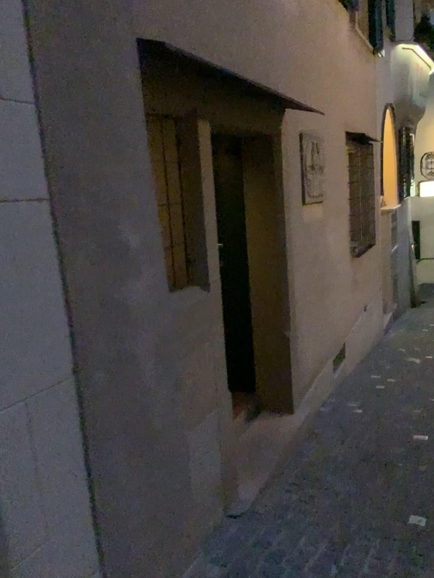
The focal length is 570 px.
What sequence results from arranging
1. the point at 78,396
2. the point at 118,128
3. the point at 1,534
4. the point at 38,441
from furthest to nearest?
1. the point at 118,128
2. the point at 78,396
3. the point at 38,441
4. the point at 1,534

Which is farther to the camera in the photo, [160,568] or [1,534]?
[160,568]

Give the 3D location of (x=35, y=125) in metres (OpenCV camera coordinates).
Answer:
(-0.39, -0.35, 1.21)

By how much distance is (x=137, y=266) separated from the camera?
1.53 metres

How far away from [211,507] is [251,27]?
115 inches

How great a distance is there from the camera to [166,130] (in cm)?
275

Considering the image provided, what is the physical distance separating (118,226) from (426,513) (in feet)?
8.33

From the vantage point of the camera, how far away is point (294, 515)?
3073mm

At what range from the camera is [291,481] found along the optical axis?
3516 millimetres

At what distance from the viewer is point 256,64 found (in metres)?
3.64

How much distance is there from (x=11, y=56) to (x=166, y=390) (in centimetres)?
99

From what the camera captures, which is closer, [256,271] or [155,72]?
[155,72]

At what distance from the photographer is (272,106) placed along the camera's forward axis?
3646mm

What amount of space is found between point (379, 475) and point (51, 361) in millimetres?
2897

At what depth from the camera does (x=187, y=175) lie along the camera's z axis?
2.81 metres

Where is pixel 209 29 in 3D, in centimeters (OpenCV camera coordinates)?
(-4, -137, 295)

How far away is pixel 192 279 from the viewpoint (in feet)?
9.35

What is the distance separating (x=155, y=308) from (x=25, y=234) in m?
0.53

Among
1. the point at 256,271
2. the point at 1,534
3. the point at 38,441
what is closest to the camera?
the point at 1,534

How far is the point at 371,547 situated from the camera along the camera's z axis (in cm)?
275

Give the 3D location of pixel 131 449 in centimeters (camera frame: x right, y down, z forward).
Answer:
(-22, 42, 150)

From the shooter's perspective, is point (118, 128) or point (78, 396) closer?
point (78, 396)

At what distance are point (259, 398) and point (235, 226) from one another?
135cm
